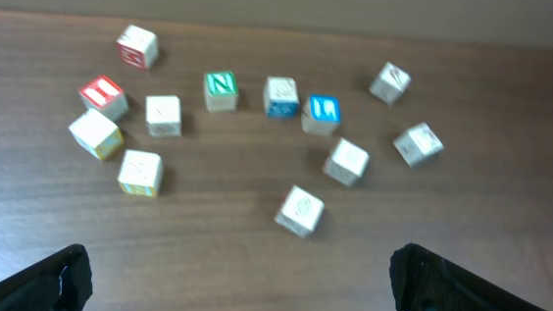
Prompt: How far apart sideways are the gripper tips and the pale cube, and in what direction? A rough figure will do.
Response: 0.05 meters to the right.

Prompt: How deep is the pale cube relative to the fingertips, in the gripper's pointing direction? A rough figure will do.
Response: ~0.16 meters.

